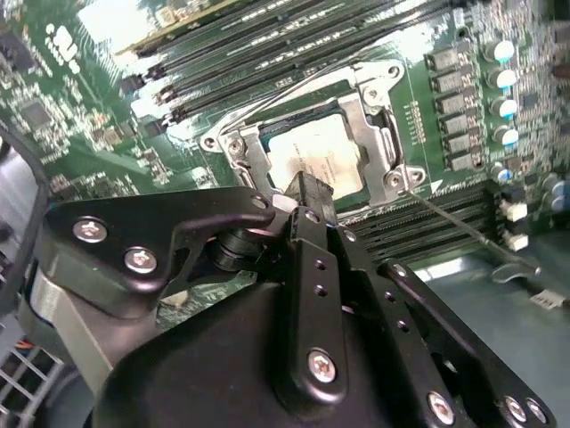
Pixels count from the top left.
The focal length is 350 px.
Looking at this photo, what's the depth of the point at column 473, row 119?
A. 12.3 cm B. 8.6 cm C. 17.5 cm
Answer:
C. 17.5 cm
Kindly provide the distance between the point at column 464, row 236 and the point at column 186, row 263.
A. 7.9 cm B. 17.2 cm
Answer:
B. 17.2 cm
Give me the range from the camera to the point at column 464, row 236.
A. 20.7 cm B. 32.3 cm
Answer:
A. 20.7 cm
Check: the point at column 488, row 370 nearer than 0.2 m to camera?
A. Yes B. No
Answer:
A. Yes
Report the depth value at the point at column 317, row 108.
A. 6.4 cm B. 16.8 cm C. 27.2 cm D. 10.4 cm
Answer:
B. 16.8 cm
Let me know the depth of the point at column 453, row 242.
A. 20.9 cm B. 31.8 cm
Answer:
A. 20.9 cm
